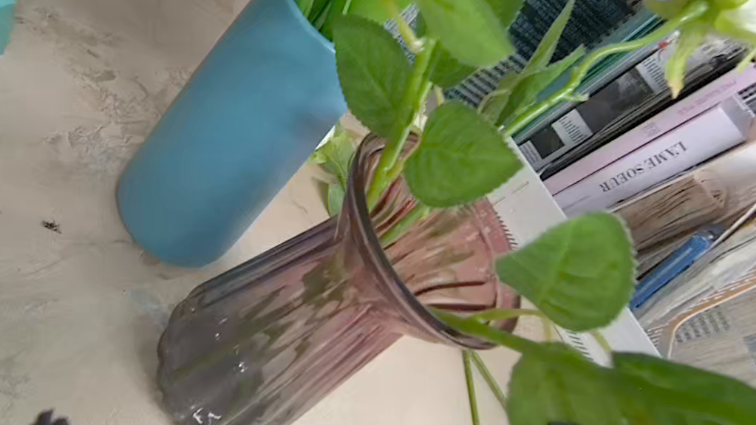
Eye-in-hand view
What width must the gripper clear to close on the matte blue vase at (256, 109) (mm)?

78 mm.

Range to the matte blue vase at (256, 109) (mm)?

260 mm.

